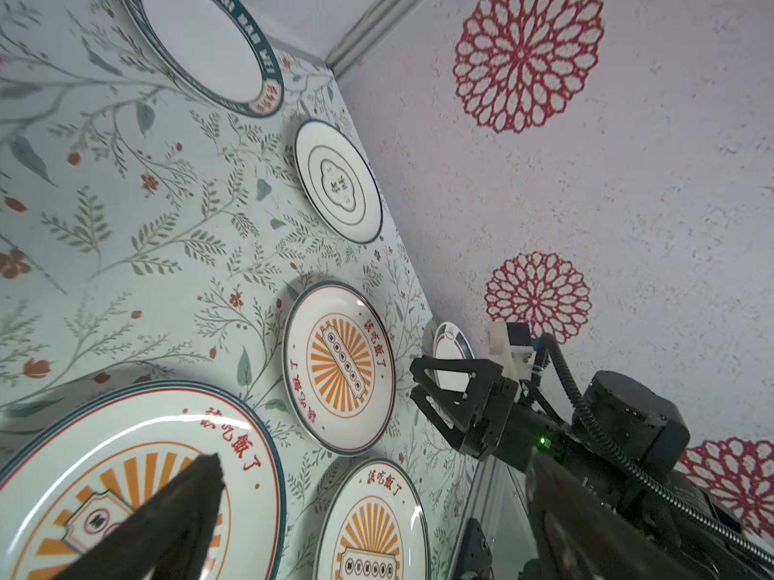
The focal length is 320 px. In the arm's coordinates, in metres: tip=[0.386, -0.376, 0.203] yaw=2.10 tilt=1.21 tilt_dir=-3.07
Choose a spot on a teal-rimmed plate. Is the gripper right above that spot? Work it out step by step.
Teal-rimmed plate: pixel (105, 457)
Going straight down, the gripper lands at: (130, 486)
Offset right in the image ~ -0.018 m
Offset up in the image ~ 0.014 m
Image right, in the arm's axes = (cos(yaw), sin(yaw)) = (cos(2.10), sin(2.10)) = (-0.505, 0.863)
Image up, in the arm's axes = (-sin(yaw), cos(yaw)) = (-0.863, -0.505)
Move = offset right * image right + offset up * image up = -0.018 * (-0.505, 0.863) + 0.014 * (-0.863, -0.505) = (-0.003, -0.023) m
Goal = tip + move = (0.386, -0.376) + (-0.003, -0.023) = (0.383, -0.399) m
Distance to move = sqrt((-0.003)**2 + (-0.023)**2) = 0.023 m
Lined up (within 0.02 m)? 0.023 >= 0.02, so no
